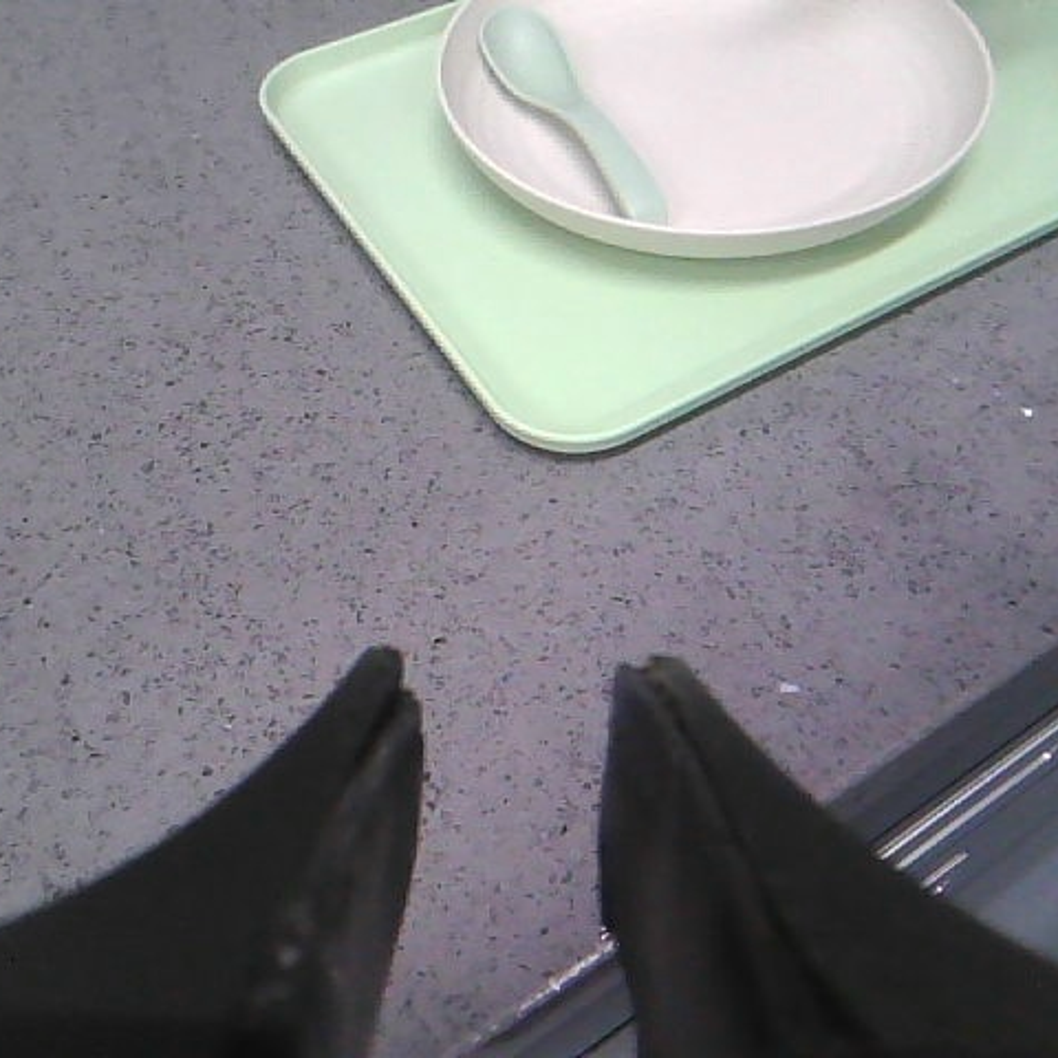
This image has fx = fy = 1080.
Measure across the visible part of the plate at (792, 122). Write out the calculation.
Real size ~ 20.1 cm
Edge pixels: (452, 128), (981, 128)
Size in the image = 981 - 452 = 529 px
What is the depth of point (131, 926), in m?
0.066
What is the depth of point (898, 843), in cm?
27.7
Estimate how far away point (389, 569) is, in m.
0.335
